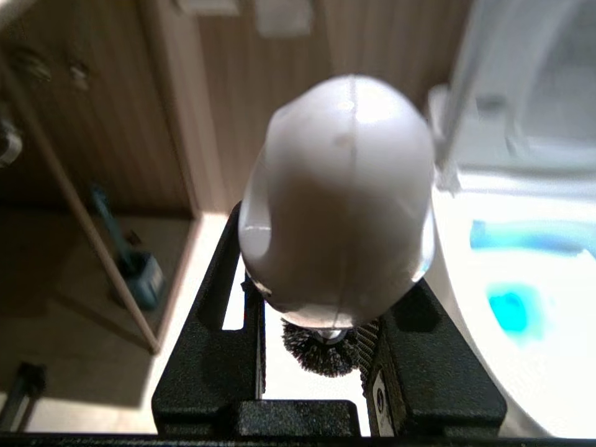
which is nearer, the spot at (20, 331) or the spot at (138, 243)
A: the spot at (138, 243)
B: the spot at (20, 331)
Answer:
B
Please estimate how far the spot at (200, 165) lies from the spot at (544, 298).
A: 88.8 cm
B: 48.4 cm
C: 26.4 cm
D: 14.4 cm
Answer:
A
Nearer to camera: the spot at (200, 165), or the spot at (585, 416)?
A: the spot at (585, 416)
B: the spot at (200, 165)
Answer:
A
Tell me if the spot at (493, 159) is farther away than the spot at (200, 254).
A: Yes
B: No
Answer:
B
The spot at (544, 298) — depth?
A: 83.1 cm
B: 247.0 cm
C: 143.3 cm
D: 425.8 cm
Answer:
A
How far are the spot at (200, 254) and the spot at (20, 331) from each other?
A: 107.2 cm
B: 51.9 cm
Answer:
B
